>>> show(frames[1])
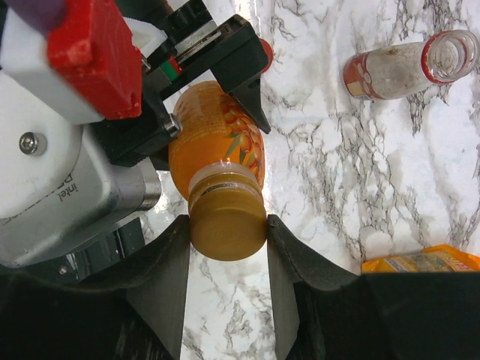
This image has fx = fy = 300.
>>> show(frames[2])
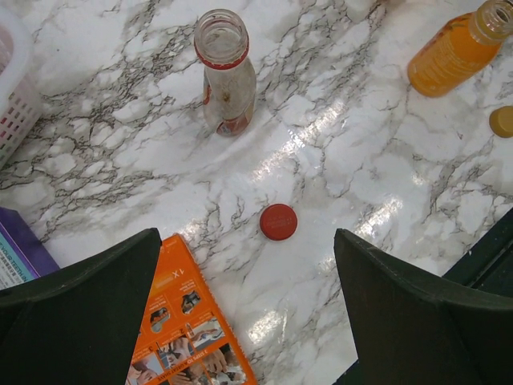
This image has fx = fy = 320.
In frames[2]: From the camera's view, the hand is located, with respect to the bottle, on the left.
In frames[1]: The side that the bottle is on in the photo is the right.
